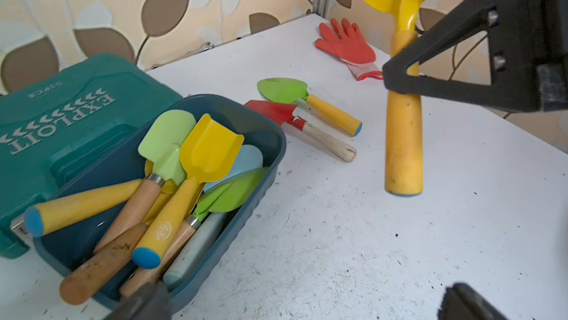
Find any storage box. Give the pixel, then the depth in centimeters. Not visible? Then just say "None".
column 277, row 150, 38.2 centimetres

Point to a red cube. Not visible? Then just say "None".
None

